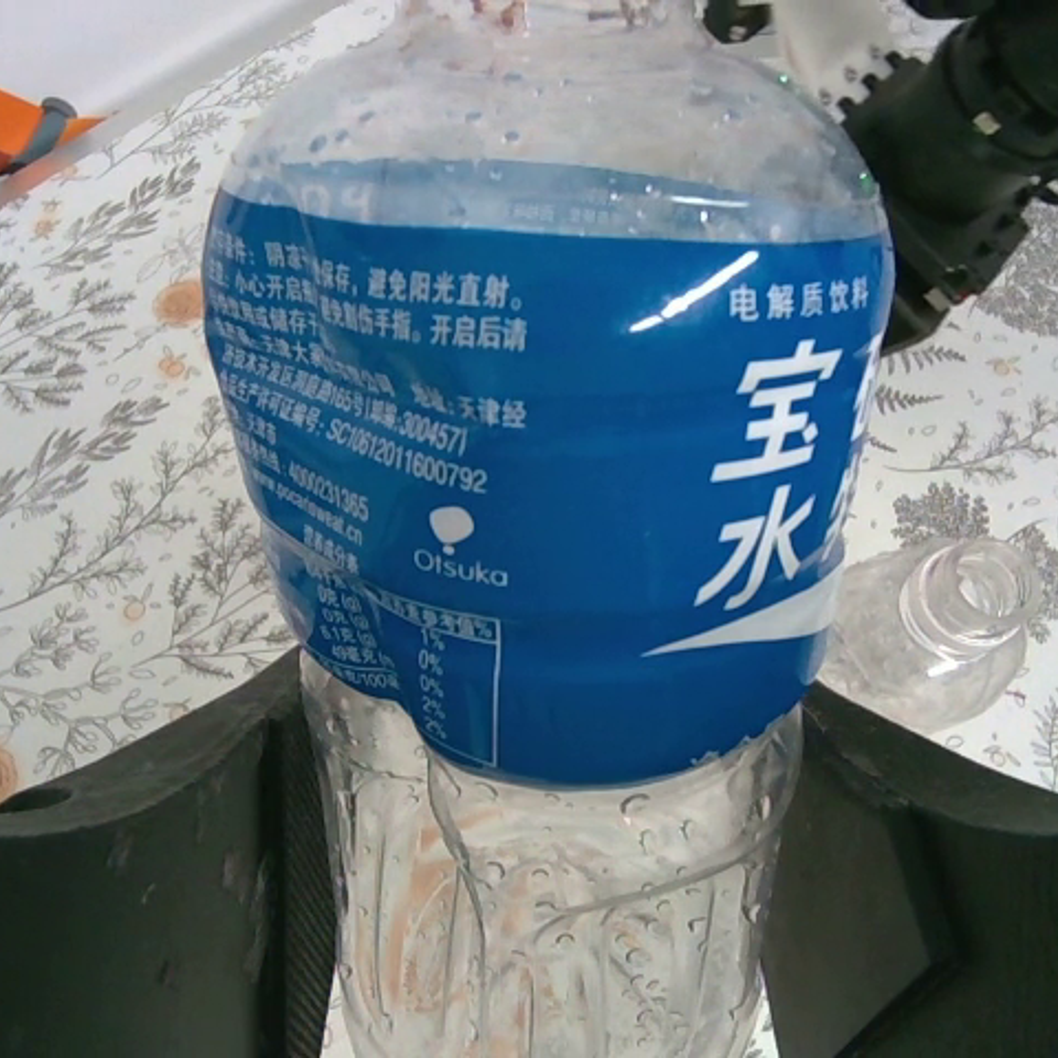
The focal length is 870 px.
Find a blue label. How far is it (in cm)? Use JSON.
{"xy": [547, 463], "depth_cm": 6.0}
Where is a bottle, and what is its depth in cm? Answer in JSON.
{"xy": [547, 270], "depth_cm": 5.5}
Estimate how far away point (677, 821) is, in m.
0.08
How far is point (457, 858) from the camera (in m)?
0.09
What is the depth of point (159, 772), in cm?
8.3
